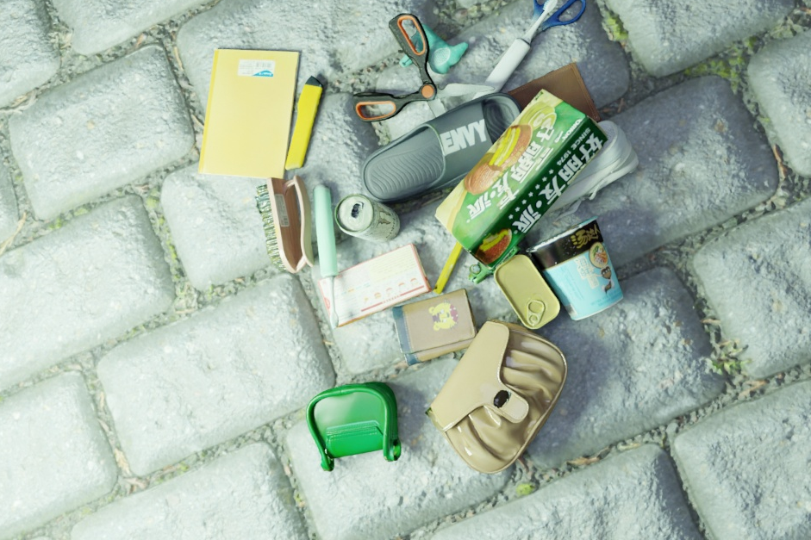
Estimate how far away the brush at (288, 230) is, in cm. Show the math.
Edge pixels: (273, 178), (296, 272)
Real span across the view ≈ 14.7 cm
Span in pixels = √((296 − 273)² + (272 − 178)²) = 97 px
Focal length ≈ 790 px
Distance from the camera = focal length × real span ÷ span in pixels = 790 × 14.7 ÷ 97 = 119.7 cm
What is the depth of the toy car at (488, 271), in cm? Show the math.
Edge pixels: (468, 274), (519, 251)
Real span across the view ≈ 8.2 cm
Span in pixels = √((519 − 468)² + (274 − 251)²) = 56 px
Distance from the camera = focal length × real span ÷ span in pixels = 790 × 8.2 ÷ 56 = 115.7 cm
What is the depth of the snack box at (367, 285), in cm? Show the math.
Edge pixels: (324, 305), (422, 266)
Real span across the view ≈ 15.8 cm
Span in pixels = √((422 − 324)² + (305 − 266)²) = 105 px
Distance from the camera = focal length × real span ÷ span in pixels = 790 × 15.8 ÷ 105 = 118.9 cm
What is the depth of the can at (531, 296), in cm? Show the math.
Edge pixels: (506, 261), (547, 323)
Real span across the view ≈ 10.6 cm
Span in pixels = √((547 − 506)² + (323 − 261)²) = 74 px
Distance from the camera = focal length × real span ÷ span in pixels = 790 × 10.6 ÷ 74 = 113.2 cm
